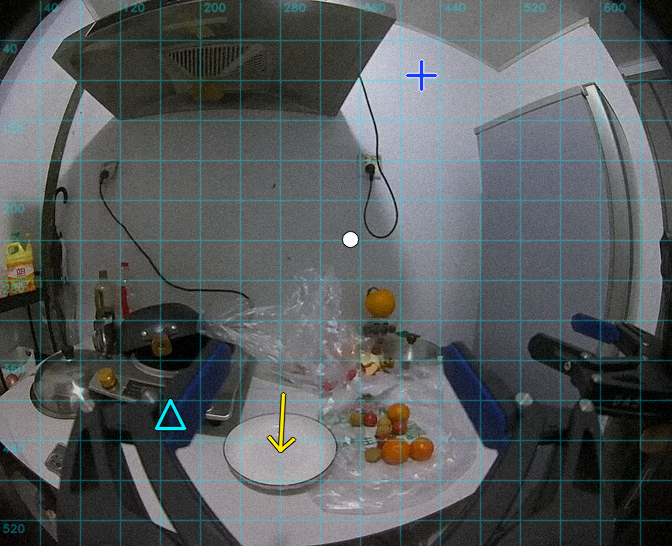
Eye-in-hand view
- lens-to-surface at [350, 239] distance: 34.7 inches
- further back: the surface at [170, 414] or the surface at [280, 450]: the surface at [280, 450]
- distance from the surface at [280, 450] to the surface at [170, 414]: 14.6 inches
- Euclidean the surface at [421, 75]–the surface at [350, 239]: 35.2 inches
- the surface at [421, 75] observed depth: 35.7 inches
